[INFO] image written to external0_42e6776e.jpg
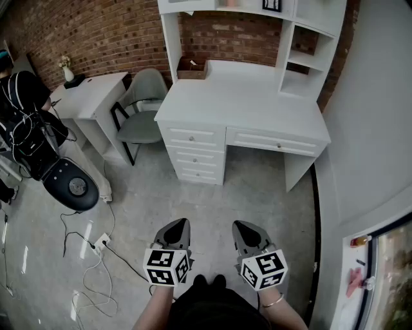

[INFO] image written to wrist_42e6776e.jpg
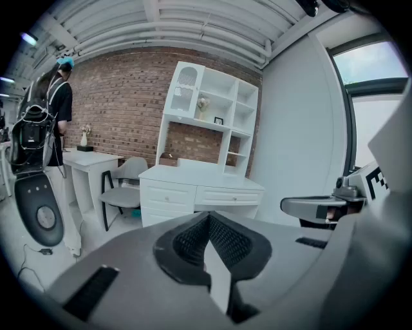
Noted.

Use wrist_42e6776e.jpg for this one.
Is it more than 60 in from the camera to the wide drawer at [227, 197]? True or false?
false
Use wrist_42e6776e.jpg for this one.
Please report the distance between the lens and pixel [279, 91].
approx. 39.6 in
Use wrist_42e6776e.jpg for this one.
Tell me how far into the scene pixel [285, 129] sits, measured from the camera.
approx. 37.8 in
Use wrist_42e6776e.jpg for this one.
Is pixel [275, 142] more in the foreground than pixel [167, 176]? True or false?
false
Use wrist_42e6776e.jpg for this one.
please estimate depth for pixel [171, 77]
approx. 40.6 in
